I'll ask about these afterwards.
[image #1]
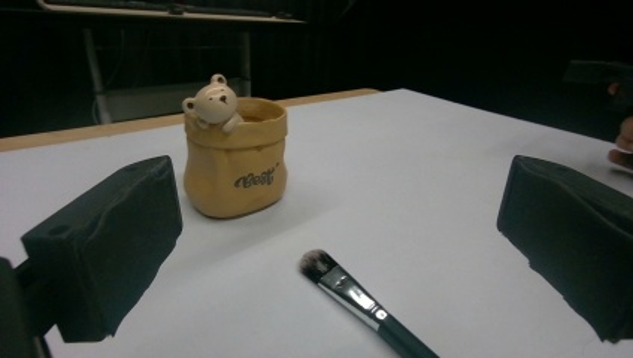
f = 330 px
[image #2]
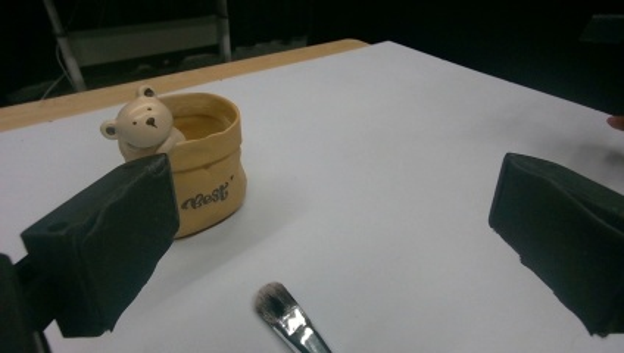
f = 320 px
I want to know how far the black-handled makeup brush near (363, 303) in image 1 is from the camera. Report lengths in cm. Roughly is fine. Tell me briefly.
Approximately 19 centimeters.
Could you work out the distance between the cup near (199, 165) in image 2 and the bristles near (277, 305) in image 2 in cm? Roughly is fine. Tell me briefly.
About 10 centimeters, straight-line.
